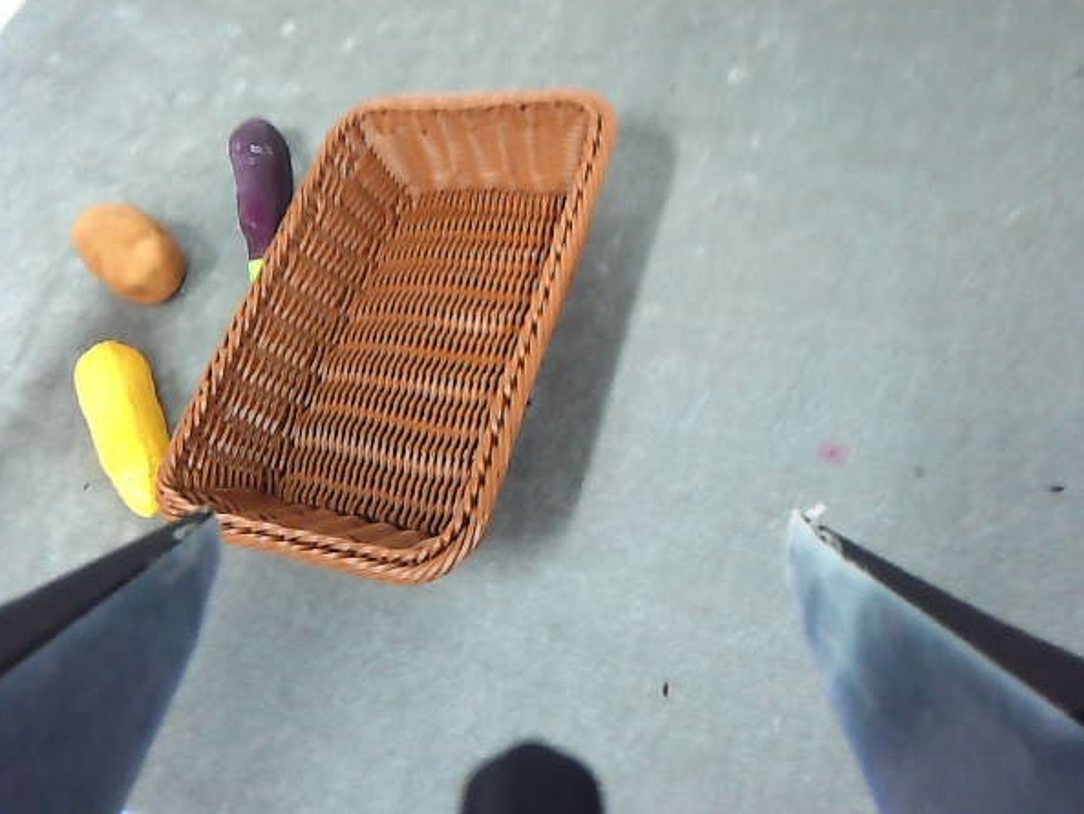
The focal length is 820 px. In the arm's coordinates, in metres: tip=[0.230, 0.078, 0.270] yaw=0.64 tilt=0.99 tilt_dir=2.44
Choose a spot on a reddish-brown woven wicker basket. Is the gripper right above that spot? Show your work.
Reddish-brown woven wicker basket: pixel (348, 428)
Spot straight below the gripper: (716, 772)
Error right in the image ~ -0.180 m
Error up in the image ~ 0.177 m
Image right, in the arm's axes = (cos(yaw), sin(yaw)) = (cos(0.64), sin(0.64)) = (0.802, 0.597)
Image up, in the arm's axes = (-sin(yaw), cos(yaw)) = (-0.597, 0.802)
Move = error right * image right + error up * image up = -0.180 * (0.802, 0.597) + 0.177 * (-0.597, 0.802) = (-0.250, 0.034) m
Goal = tip + move = (0.230, 0.078) + (-0.250, 0.034) = (-0.020, 0.112) m
Distance to move = sqrt((-0.250)**2 + 0.034**2) = 0.252 m
Lined up (within 0.02 m)? 0.252 >= 0.02, so no
